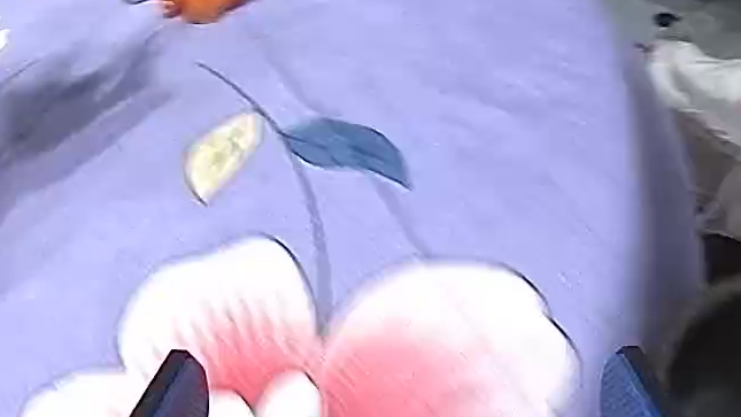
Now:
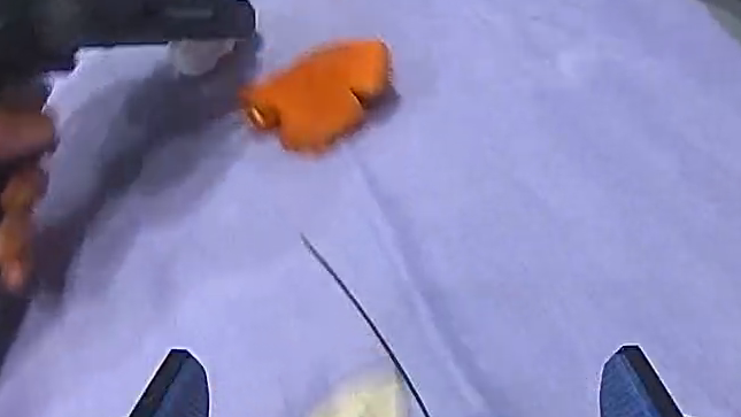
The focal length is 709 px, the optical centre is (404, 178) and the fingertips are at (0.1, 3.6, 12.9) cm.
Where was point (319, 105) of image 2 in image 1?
out of view
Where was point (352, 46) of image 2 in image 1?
out of view
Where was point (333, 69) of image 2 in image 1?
out of view
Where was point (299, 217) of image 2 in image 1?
[195, 52]
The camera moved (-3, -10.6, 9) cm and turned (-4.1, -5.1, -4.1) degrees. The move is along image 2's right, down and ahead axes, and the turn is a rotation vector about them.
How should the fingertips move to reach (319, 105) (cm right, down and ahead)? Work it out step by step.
In image 1: out of view, so can't triangulate
Depth by eye ≈ 27.2 cm
Right of the camera = (x - centre x) × depth / focal length = (319 - 404) × 27.2 / 709 = -3.3 cm
Down from the camera = (y - centre y) × depth / focal length = (105 - 178) × 27.2 / 709 = -2.8 cm
Offset = (right, down, depth) - fingertips = (-3.3, -2.8, 27.2) - (0.1, 3.6, 12.9) = (-3.4, -6.4, 14.3) cm
If I closed now, would that point be between the fingertips? no
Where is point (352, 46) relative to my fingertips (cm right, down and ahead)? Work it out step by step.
In image 1: out of view, so can't triangulate
Depth by eye ≈ 27.6 cm
Right of the camera = (x - centre x) × depth / focal length = (352 - 404) × 27.6 / 709 = -2.0 cm
Down from the camera = (y - centre y) × depth / focal length = (46 - 178) × 27.6 / 709 = -5.1 cm
Offset = (right, down, depth) - fingertips = (-2.0, -5.1, 27.6) - (0.1, 3.6, 12.9) = (-2.1, -8.7, 14.7) cm
If I closed now, would that point be between the fingertips? no
